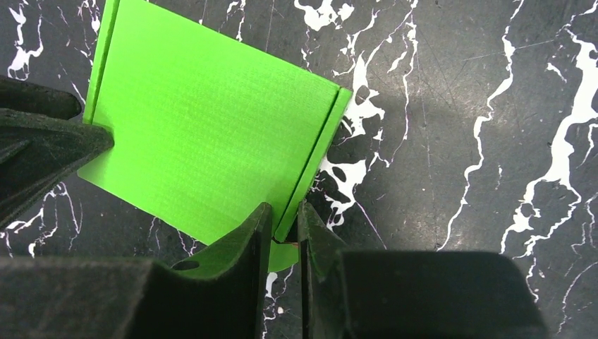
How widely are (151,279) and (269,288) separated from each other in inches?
6.38

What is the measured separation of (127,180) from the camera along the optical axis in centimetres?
16.7

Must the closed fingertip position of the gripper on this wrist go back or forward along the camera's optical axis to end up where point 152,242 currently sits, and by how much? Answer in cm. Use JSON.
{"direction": "forward", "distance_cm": 5.2}

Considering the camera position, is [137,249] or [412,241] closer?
[412,241]

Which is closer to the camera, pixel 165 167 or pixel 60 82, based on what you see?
pixel 165 167

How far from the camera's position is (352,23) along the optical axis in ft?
0.497

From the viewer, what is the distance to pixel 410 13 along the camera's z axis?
14.5cm

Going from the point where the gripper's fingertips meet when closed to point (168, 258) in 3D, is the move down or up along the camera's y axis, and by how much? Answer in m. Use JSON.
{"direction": "down", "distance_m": 0.039}

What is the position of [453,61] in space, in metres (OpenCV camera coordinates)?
(0.073, -0.053, 0.145)

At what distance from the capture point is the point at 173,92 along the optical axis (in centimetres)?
15.2

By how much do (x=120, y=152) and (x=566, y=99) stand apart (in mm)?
222

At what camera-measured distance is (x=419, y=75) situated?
0.490 feet

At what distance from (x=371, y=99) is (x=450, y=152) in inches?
1.88

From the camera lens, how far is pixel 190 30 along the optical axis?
0.476 ft

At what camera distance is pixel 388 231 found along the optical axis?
167mm

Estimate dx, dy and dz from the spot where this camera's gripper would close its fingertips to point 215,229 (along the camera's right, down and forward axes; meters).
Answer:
(-0.036, 0.012, 0.011)

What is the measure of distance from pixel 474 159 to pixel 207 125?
0.134 m

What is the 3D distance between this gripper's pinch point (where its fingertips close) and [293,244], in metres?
0.023

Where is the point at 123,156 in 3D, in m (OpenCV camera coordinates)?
(-0.096, -0.009, 0.165)

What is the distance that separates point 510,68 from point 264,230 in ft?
0.442

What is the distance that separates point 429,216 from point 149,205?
0.151 metres

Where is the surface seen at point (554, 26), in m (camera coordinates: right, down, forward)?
(0.113, -0.065, 0.134)

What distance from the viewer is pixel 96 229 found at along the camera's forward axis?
8.24 inches

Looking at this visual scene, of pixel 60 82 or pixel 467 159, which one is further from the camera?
pixel 60 82

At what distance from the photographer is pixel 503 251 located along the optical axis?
0.156m
